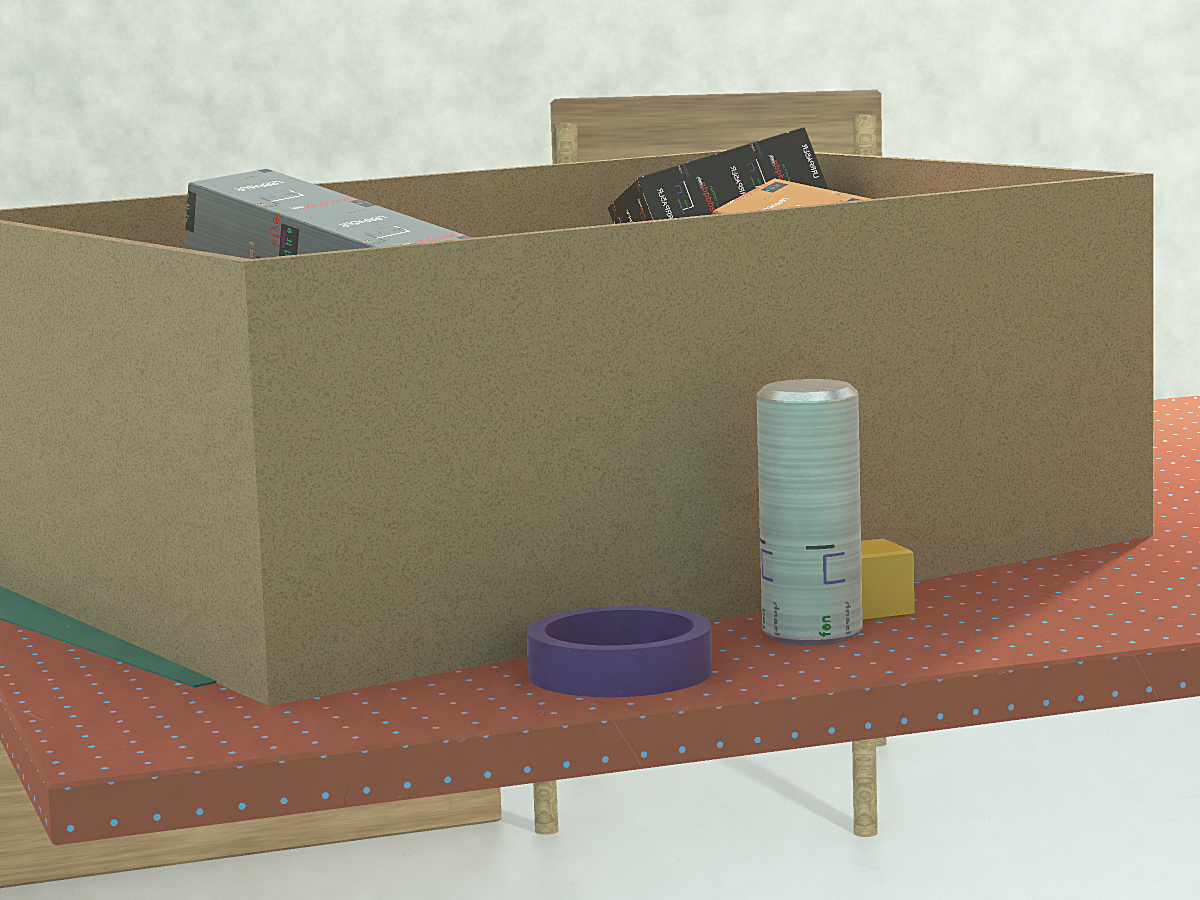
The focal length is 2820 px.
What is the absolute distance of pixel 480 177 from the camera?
187.6cm

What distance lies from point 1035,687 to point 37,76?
3.19 metres

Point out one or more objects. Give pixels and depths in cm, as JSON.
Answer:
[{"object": "can", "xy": [809, 511], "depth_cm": 145.8}]

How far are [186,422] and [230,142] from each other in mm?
2945

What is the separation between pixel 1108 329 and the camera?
1.67m

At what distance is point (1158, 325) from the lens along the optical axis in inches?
164.86

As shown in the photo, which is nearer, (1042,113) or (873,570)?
(873,570)

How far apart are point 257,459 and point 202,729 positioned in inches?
5.23

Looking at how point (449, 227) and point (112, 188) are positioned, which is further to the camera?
point (112, 188)

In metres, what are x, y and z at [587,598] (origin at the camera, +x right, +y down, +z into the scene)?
(-0.007, 0.078, 1.489)

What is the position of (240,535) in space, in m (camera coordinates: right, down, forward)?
(-0.178, 0.042, 1.394)

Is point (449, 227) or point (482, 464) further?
point (449, 227)

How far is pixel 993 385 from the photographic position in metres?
1.63

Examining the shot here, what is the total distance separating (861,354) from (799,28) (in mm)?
2673

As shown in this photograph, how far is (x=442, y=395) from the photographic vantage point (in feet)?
4.67

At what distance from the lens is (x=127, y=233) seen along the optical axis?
1.74 meters

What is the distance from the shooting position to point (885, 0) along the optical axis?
4155 millimetres

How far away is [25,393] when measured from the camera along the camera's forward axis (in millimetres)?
1608
